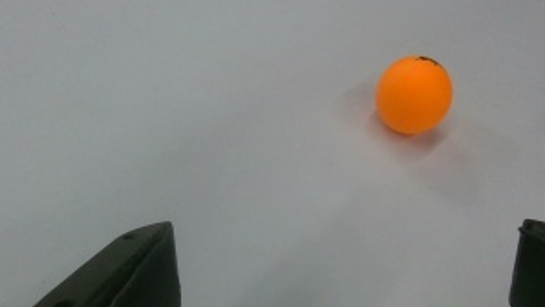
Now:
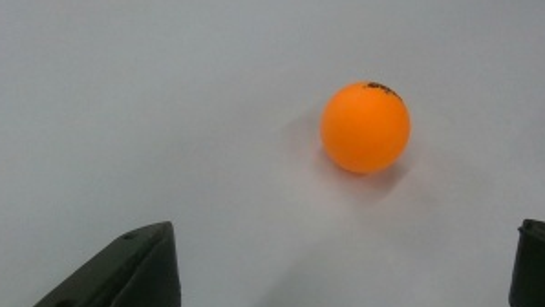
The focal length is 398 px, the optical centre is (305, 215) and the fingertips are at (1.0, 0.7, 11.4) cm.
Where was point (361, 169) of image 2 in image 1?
[409, 130]
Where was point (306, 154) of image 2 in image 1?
[360, 118]
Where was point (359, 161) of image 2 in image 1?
[408, 123]
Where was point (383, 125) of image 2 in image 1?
[430, 92]
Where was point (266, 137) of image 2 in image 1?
[325, 103]
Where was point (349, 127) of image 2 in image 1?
[403, 92]
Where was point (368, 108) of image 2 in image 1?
[418, 77]
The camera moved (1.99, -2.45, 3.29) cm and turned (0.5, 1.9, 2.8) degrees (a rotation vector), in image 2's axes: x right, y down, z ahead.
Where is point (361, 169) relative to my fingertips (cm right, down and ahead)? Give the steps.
In image 1: (409, 130)
Lens distortion: small
With the camera's turn undone = (409, 130) rotated by (-0.5, -1.9, -2.8) degrees = (391, 130)
Parallax in y = 130 − 169 = -39 px
Pixels from centre = 130 − 215 = -85 px
Depth = (focal length × move down − pixels from centre × move ahead) / parallax = (398 × (-2.45) − (-85) × 3.29) / (-39) = (-975.1 − (-279.65)) / (-39) = -695.45 / (-39) = 17.8 cm
Right of the camera = (x − centre x) × depth / focal length = (361 − 305) × 17.8 / 398 = 2.5 cm
Down from the camera = (y − centre y) × depth / focal length = (169 − 215) × 17.8 / 398 = -2.1 cm
From the fingertips = (right, down, depth) − fingertips = (2.5, -2.1, 17.8) − (1.0, 0.7, 11.4) = (1.5, -2.8, 6.4) cm
Between the fingers? no
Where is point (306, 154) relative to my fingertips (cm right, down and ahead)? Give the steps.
In image 1: (360, 118)
Lens distortion: small
With the camera's turn undone = (360, 118) rotated by (-0.5, -1.9, -2.8) degrees = (342, 120)
Parallax in x = 342 − 306 = 36 px
Pixels from centre = 342 − 305 = 37 px
Depth = (focal length × move right − pixels from centre × move ahead) / parallax = (398 × 1.99 − 37 × 3.29) / 36 = (792.02 − 121.73) / 36 = 670.29 / 36 = 18.6 cm
Right of the camera = (x − centre x) × depth / focal length = (306 − 305) × 18.6 / 398 = 0.0 cm
Down from the camera = (y − centre y) × depth / focal length = (154 − 215) × 18.6 / 398 = -2.9 cm
From the fingertips = (right, down, depth) − fingertips = (0.0, -2.9, 18.6) − (1.0, 0.7, 11.4) = (-1.0, -3.6, 7.2) cm
Between the fingers? no
